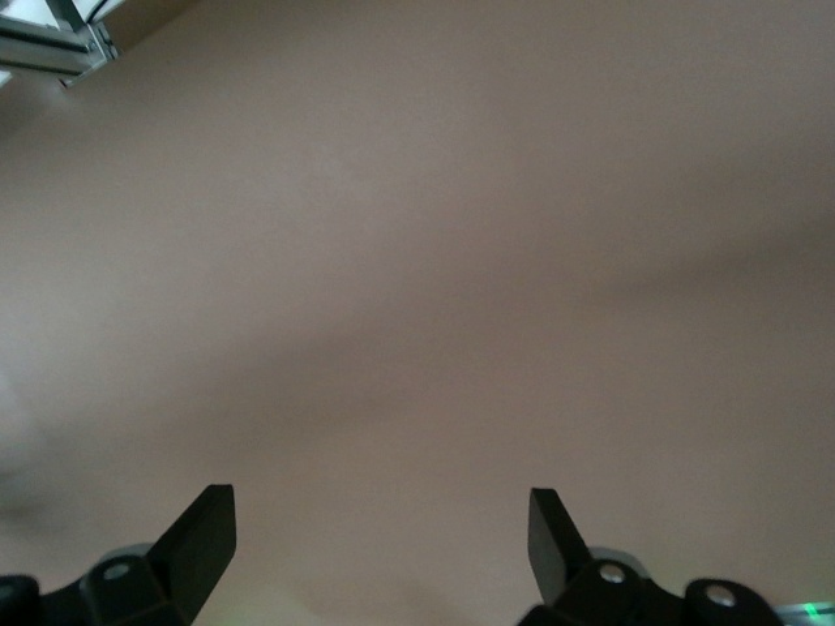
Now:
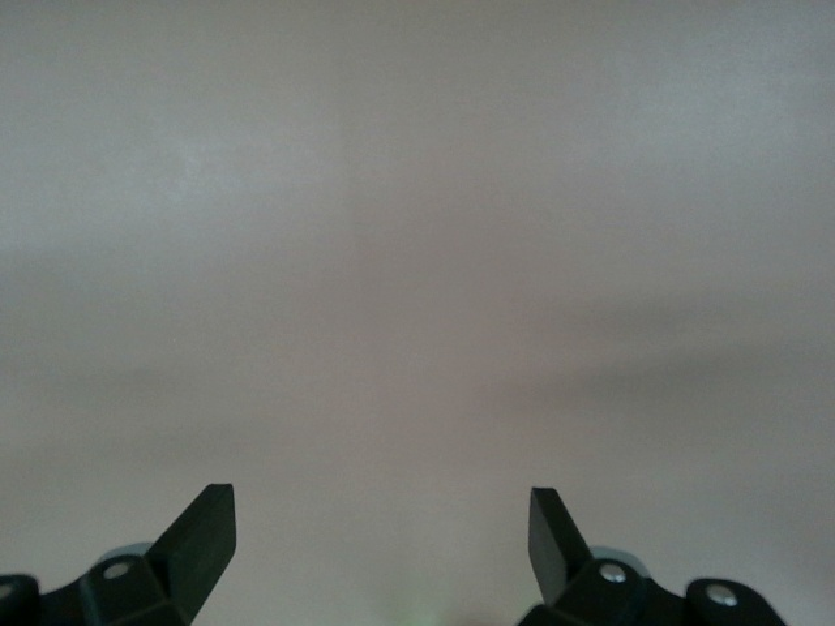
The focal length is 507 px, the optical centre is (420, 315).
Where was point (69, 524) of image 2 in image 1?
[339, 532]
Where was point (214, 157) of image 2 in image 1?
[389, 190]
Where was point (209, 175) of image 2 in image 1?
[388, 209]
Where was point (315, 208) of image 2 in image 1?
[495, 214]
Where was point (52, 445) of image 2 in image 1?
[311, 470]
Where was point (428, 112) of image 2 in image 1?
[597, 81]
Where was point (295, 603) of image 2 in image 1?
hidden
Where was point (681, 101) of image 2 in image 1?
out of view
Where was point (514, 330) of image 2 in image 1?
[742, 292]
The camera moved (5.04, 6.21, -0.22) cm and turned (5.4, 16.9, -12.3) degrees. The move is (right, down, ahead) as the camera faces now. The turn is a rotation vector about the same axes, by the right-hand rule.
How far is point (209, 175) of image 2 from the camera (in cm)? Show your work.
Match in image 1: (388, 209)
Lens distortion: small
Corrected for the turn = (388, 209) rotated by (-5.4, -16.9, 12.3) degrees = (253, 232)
Parallax in y = 232 − 175 = 57 px
Pixels from centre = 232 − 315 = -83 px
Depth = (focal length × move down − pixels from centre × move ahead) / parallax = (507 × 6.21 − (-83) × (-0.22)) / 57 = (3148.47 − 18.26) / 57 = 3130.21 / 57 = 54.9 cm
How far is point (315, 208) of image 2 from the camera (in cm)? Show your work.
Match in image 1: (495, 214)
Lens distortion: small
Corrected for the turn = (495, 214) rotated by (-5.4, -16.9, 12.3) degrees = (360, 265)
Parallax in y = 265 − 208 = 57 px
Pixels from centre = 265 − 315 = -50 px
Depth = (focal length × move down − pixels from centre × move ahead) / parallax = (507 × 6.21 − (-50) × (-0.22)) / 57 = (3148.47 − 11) / 57 = 3137.47 / 57 = 55.0 cm
